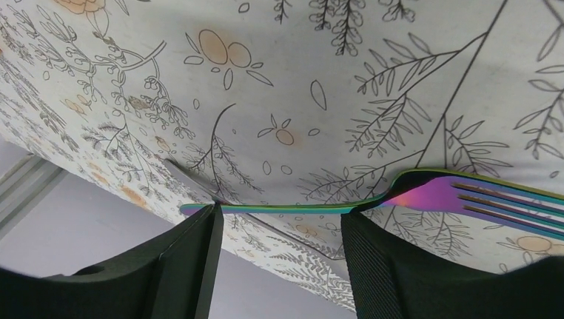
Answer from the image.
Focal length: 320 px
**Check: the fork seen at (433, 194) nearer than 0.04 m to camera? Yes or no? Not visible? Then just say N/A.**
no

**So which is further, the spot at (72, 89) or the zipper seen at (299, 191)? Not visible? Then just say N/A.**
N/A

